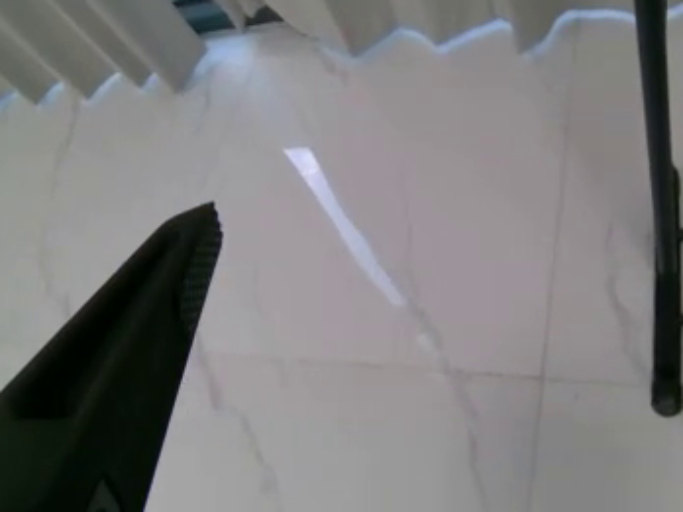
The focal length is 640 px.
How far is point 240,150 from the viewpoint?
146.8 centimetres

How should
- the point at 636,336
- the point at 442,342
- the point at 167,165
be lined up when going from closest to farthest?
1. the point at 636,336
2. the point at 442,342
3. the point at 167,165

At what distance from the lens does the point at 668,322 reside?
85.7 centimetres

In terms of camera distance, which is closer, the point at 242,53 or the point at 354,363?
the point at 354,363

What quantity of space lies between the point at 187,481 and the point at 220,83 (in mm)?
961

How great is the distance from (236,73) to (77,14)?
1.288 feet

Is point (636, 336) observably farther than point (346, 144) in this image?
No

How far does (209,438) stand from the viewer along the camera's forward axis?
112.9 centimetres

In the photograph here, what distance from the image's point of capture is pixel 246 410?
3.692ft

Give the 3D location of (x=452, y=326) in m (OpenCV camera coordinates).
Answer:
(0.185, 0.116, 1.038)

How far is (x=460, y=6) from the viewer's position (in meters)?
1.298

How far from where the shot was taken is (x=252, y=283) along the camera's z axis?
1.262 meters

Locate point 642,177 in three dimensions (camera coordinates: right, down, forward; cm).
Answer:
(50.0, -13.0, 100.5)

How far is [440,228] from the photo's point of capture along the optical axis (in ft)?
3.751

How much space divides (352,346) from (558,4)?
30.78 inches

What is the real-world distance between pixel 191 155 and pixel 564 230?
893 millimetres

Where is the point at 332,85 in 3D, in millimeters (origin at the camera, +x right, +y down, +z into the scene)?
(-16, -388, 1450)

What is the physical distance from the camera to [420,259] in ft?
3.699

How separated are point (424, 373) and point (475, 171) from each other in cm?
39.5

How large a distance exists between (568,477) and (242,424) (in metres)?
0.544

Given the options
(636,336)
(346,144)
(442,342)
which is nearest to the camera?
(636,336)

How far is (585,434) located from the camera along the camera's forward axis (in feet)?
2.847

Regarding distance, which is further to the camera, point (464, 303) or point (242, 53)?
point (242, 53)
